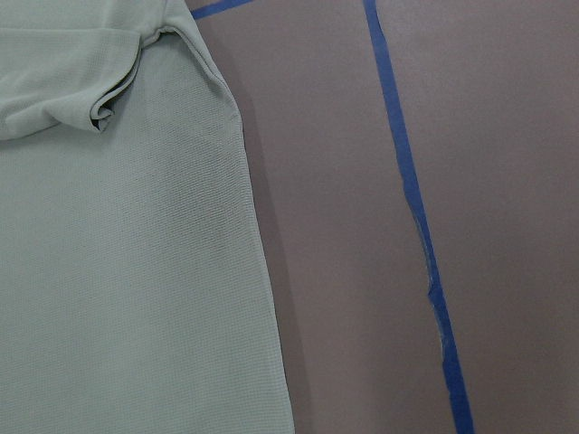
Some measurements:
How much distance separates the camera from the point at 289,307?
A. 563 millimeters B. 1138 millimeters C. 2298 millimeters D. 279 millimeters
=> D
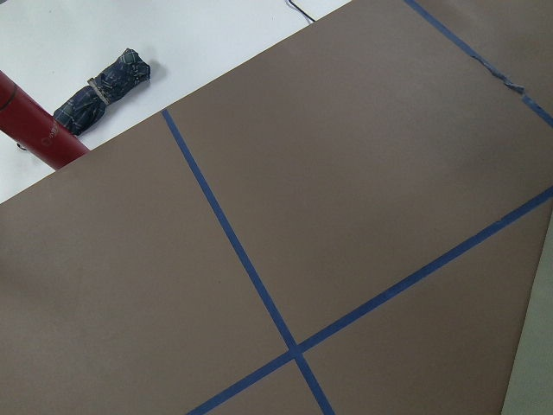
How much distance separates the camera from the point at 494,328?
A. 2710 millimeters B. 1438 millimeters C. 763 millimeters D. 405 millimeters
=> D
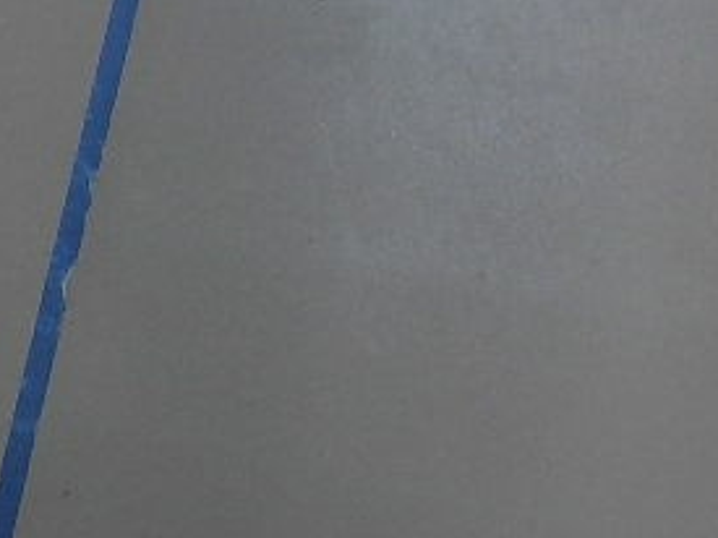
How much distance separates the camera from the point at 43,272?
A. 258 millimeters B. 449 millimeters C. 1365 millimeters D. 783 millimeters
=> B
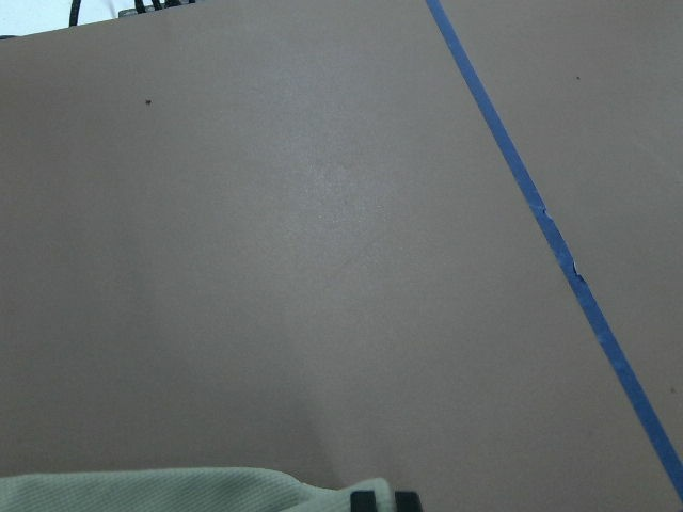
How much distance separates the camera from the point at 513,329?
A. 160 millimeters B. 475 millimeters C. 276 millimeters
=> C
